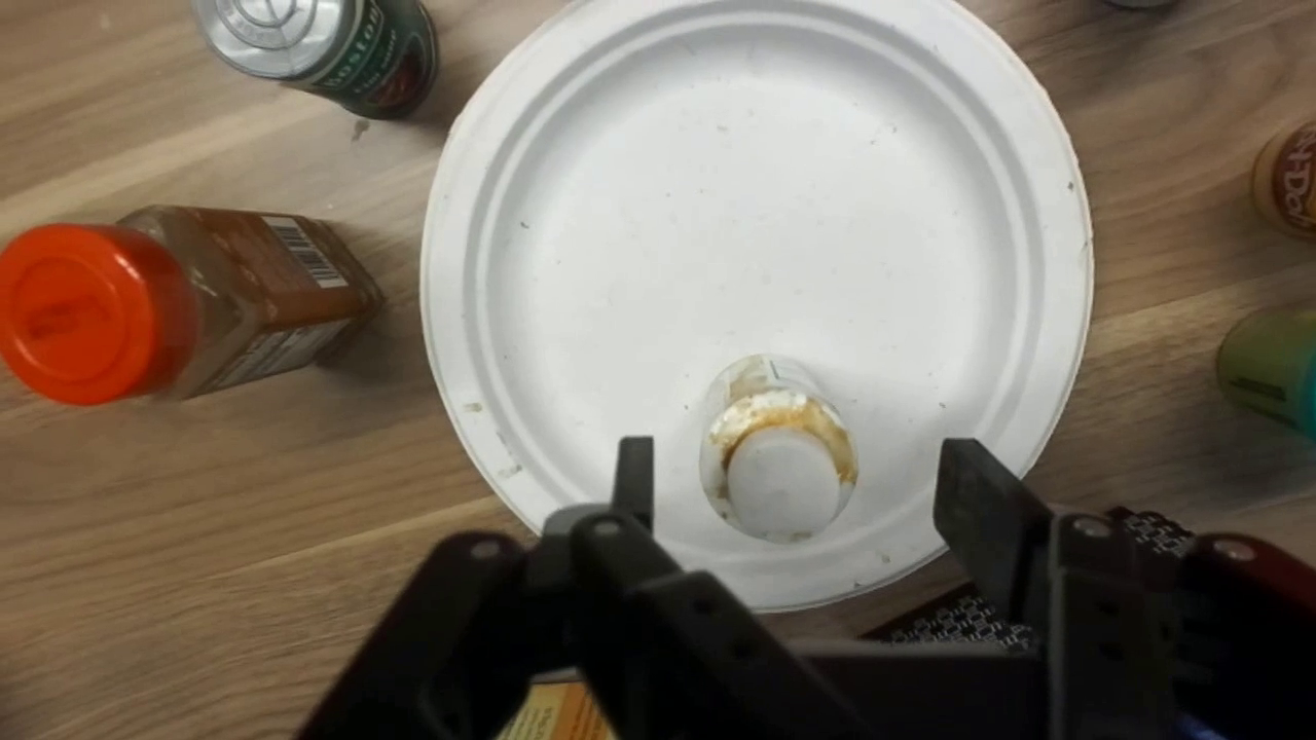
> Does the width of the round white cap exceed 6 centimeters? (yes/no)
No.
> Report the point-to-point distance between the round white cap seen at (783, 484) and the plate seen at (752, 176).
Approx. 12.3 centimeters.
